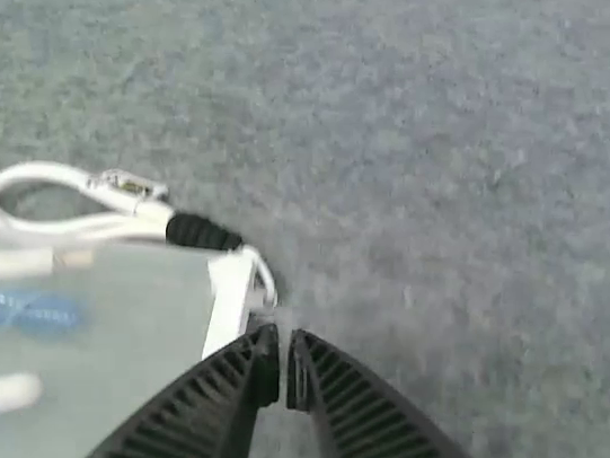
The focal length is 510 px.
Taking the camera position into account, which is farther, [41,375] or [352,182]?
[352,182]

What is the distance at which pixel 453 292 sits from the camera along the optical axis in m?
0.20

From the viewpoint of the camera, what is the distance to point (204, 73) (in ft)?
0.90

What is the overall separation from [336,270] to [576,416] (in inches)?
4.05

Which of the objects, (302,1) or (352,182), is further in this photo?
(302,1)

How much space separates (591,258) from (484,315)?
0.06m

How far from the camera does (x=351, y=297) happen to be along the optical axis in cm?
20.3

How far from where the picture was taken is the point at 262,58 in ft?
0.93

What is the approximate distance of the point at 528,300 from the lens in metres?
0.20

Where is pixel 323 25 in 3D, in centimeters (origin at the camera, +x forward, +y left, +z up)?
(30.3, -1.1, 12.0)

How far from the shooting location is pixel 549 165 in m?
0.25

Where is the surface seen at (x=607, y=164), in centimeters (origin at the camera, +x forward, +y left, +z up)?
(24.9, -14.9, 3.2)

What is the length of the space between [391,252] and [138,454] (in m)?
0.15

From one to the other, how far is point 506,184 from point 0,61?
269 millimetres

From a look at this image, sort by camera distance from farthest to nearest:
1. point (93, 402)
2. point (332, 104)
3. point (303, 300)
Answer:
point (332, 104), point (303, 300), point (93, 402)

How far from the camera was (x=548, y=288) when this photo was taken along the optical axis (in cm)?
20.8

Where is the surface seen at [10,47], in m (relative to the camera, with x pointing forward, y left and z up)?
(0.284, 0.161, 0.099)

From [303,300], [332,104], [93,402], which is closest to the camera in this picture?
[93,402]

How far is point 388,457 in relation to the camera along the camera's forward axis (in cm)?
8.4

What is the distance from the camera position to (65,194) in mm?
227

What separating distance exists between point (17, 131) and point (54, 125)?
0.055 feet

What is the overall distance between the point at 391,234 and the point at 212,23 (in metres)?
0.17
